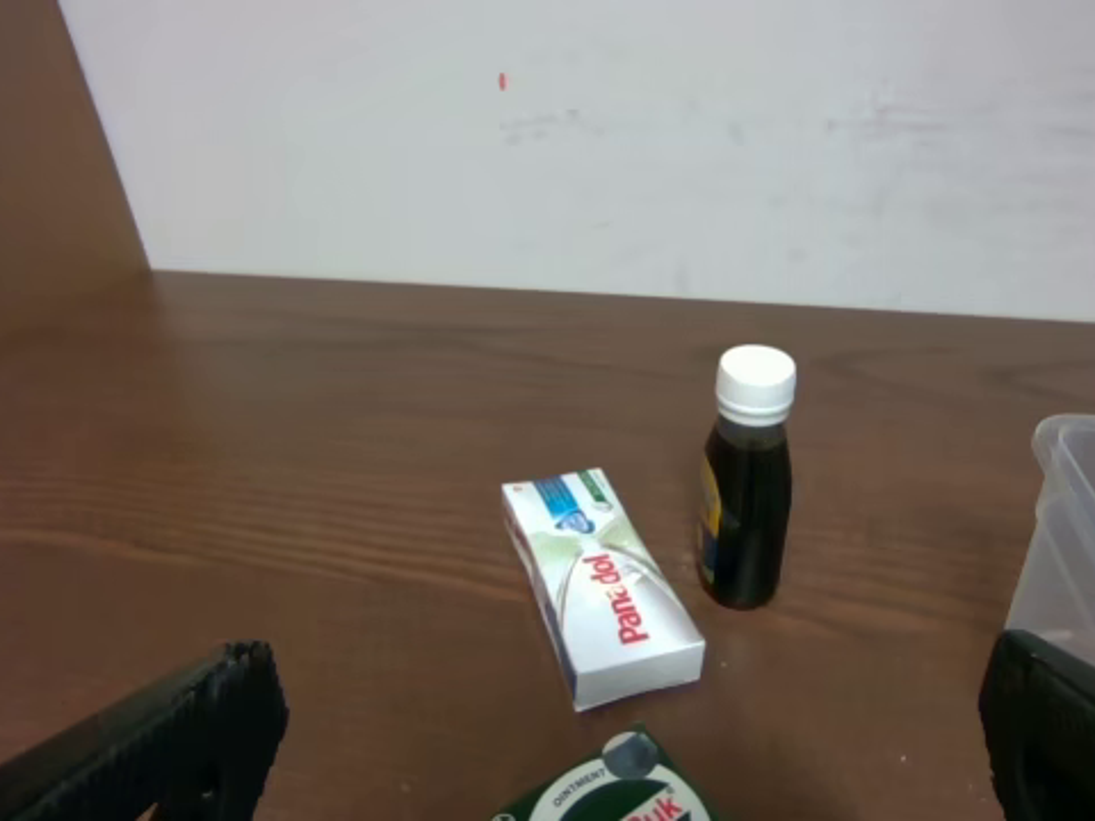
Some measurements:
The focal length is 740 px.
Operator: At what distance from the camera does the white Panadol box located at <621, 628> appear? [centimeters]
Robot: 27.6 cm from the camera.
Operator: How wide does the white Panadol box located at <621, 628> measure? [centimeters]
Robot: Looks like 4.9 cm.
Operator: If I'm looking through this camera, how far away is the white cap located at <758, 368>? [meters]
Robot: Roughly 0.277 m from the viewpoint.
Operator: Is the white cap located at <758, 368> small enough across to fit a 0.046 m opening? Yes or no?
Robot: Yes
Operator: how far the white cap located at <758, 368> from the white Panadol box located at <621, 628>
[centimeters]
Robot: Best guess: 10.9 cm.
